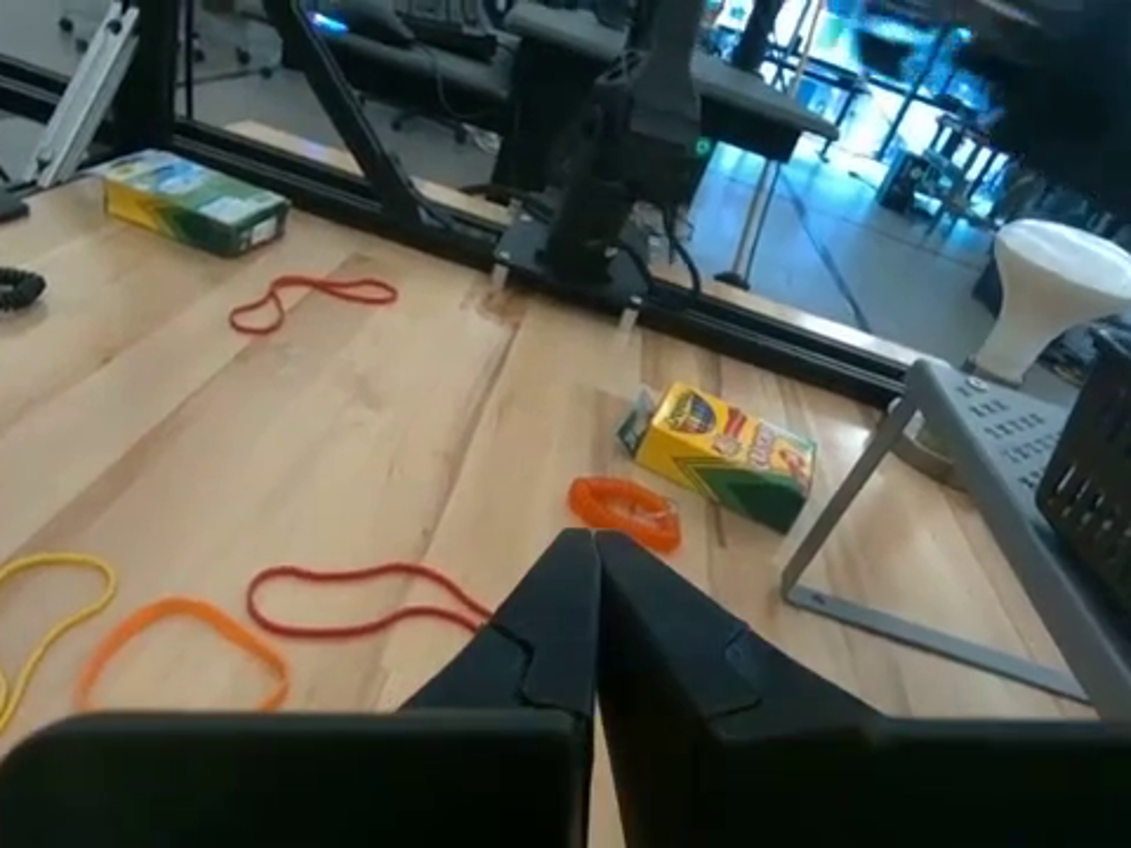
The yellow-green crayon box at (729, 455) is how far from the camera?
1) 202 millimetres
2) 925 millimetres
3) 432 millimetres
3

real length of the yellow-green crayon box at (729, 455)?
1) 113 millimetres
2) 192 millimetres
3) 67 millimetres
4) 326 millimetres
1

